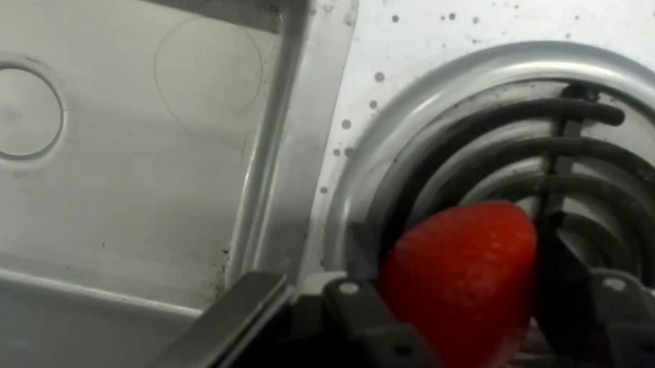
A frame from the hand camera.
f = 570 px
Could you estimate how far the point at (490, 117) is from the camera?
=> 17.4 cm
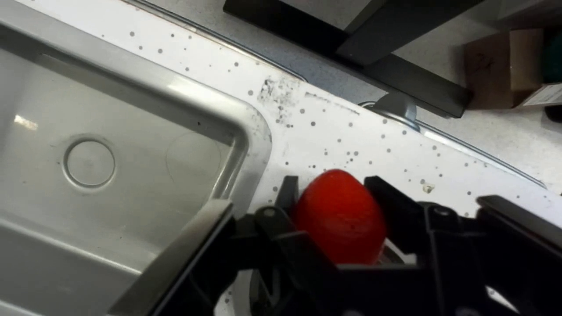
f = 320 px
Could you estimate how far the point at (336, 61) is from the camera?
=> 77.3 cm
